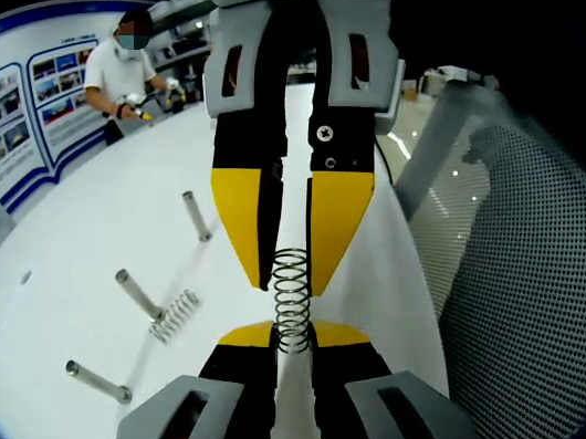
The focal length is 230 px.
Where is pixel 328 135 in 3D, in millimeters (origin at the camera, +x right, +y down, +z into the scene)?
(12, -27, 72)

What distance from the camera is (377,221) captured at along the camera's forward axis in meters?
0.239

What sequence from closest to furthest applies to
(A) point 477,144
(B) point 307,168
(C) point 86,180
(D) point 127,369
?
(D) point 127,369
(A) point 477,144
(B) point 307,168
(C) point 86,180

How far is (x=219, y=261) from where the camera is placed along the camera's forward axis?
21.8 centimetres

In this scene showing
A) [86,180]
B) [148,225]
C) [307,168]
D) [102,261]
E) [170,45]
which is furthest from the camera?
[170,45]

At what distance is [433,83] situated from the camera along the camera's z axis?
3748 millimetres

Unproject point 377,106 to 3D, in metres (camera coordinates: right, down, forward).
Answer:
(0.028, -0.037, 0.068)

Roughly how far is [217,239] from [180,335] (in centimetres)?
11.4

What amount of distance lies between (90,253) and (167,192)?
16.6 centimetres

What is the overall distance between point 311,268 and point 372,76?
7.1 cm

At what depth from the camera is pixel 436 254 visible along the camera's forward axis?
8.49 inches

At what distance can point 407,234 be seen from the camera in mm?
218

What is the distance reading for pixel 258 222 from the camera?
8.1 centimetres

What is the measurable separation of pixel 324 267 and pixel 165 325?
0.161 m

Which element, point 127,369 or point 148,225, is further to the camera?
point 148,225

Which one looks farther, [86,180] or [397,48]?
[86,180]

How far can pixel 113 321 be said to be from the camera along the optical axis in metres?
0.161

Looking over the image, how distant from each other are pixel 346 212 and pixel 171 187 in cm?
37.1

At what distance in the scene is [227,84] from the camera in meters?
0.081

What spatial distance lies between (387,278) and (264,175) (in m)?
0.150

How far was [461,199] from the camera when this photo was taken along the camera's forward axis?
0.199 meters

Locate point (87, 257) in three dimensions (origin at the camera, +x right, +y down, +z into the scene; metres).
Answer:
(-0.291, 0.057, 0.236)
